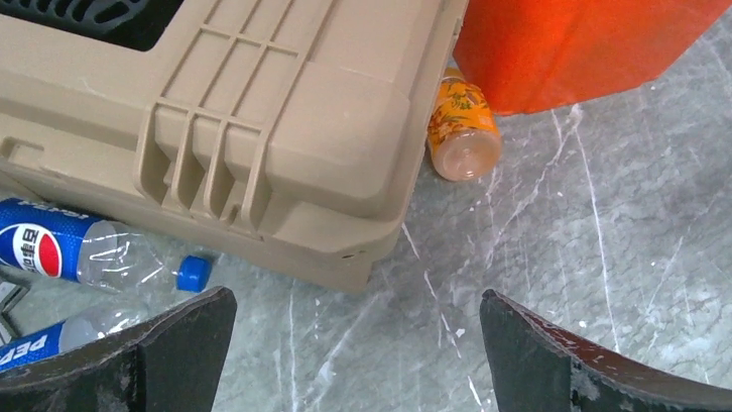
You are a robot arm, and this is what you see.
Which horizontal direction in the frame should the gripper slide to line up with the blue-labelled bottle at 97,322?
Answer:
left
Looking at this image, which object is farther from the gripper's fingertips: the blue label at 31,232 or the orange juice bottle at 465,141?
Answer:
the blue label
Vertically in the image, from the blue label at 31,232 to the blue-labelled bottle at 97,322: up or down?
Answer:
down
